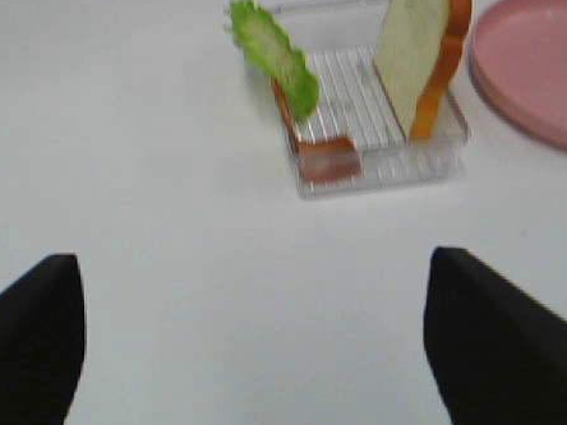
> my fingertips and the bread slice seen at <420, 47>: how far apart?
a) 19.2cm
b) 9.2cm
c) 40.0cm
c
